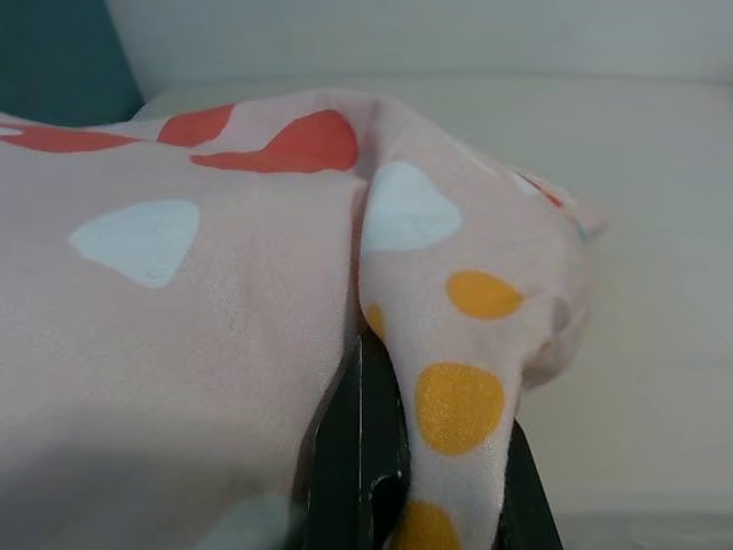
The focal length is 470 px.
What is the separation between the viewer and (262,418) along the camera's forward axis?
7.8cm

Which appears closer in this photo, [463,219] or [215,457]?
[215,457]

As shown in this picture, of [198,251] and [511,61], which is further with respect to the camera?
[511,61]

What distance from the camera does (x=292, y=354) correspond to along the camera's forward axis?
0.087 m

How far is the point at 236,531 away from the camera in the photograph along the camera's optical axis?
2.85 inches

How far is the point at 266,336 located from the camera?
8.8 centimetres

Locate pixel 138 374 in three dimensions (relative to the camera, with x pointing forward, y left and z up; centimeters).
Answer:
(7.4, 3.8, -1.8)

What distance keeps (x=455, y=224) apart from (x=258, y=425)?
0.203ft

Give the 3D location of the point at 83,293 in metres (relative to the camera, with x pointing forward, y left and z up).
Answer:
(0.080, 0.051, -0.005)

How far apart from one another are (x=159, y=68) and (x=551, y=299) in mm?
972

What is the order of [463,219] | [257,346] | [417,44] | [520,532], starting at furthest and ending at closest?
[417,44], [463,219], [257,346], [520,532]

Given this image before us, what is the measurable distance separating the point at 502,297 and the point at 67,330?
0.253ft

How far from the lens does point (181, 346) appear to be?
8.0 cm

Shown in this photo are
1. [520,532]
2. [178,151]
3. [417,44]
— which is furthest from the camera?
[417,44]

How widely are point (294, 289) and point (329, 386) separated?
22 millimetres

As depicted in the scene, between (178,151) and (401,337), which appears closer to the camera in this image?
(401,337)

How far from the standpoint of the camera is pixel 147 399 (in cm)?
7.3

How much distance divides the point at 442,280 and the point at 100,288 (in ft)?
0.209

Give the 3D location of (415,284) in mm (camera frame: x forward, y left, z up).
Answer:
(87, -8, -4)

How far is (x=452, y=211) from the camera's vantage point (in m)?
0.112

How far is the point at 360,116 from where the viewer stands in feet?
0.538

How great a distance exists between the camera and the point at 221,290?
0.295 feet

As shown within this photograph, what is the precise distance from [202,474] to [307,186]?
74 mm
